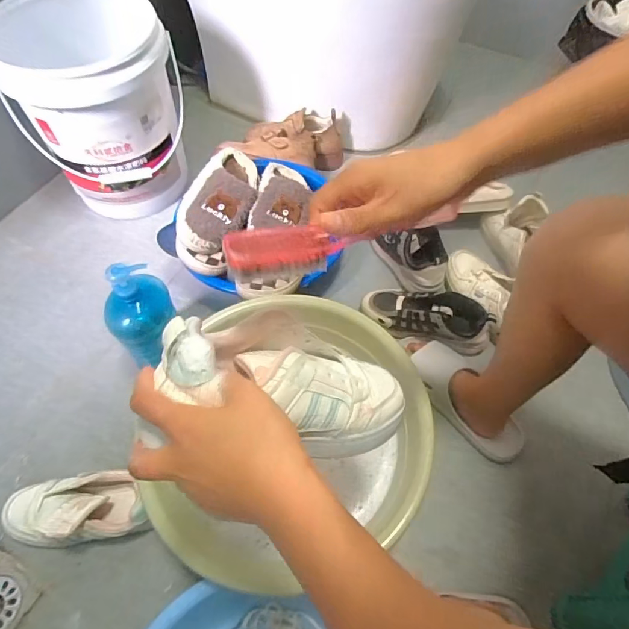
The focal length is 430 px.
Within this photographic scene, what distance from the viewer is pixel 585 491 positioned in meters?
0.70

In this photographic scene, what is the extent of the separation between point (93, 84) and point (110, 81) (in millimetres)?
29

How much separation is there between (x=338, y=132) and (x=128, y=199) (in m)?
0.51

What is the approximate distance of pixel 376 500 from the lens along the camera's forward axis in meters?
0.61

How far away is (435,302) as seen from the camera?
0.80 metres

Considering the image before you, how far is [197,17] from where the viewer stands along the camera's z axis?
3.217 feet

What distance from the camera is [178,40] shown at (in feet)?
3.79

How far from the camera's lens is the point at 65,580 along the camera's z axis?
635 millimetres

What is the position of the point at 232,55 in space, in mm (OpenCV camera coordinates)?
(-197, -620, 1038)

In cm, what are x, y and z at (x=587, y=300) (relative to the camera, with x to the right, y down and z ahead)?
(26.2, -1.4, 41.6)

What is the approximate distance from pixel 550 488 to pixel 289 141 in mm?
842

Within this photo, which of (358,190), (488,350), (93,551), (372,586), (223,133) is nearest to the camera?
(372,586)

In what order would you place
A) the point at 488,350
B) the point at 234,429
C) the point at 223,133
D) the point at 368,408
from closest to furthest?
the point at 234,429 → the point at 368,408 → the point at 488,350 → the point at 223,133

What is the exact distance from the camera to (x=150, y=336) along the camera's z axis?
2.246 ft

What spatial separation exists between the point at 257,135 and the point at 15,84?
1.527ft

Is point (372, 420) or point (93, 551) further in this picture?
point (93, 551)

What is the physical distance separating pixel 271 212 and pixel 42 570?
66.0 cm

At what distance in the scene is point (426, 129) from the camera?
110.6cm

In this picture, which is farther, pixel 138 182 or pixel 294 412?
pixel 138 182

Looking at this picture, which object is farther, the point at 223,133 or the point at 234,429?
the point at 223,133

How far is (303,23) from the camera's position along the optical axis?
37.96 inches

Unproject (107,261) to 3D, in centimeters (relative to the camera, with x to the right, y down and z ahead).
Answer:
(-43.3, -11.0, 90.8)

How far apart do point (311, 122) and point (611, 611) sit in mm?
1022
